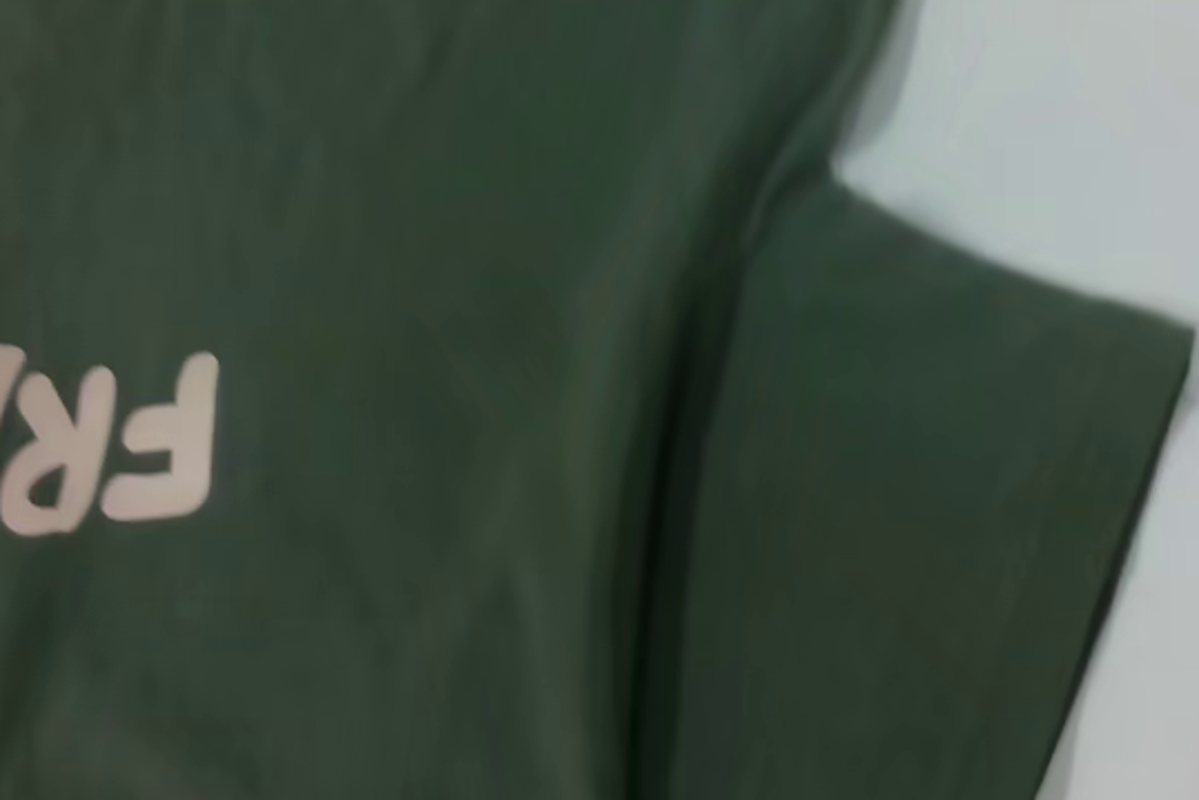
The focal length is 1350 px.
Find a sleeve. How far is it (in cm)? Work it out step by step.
Pixel: (934, 529)
Edge pixels: (681, 537), (1085, 672)
Apparent span = √((1085 - 681)² + (672 - 537)²) = 426 px
Actual span ≈ 9.0 cm
Distance from the camera = focal length · actual span / apparent span = 1350 · 9.0 / 426 = 28.5 cm
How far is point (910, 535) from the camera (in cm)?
29.2
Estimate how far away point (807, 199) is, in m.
0.33
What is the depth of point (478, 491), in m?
0.34
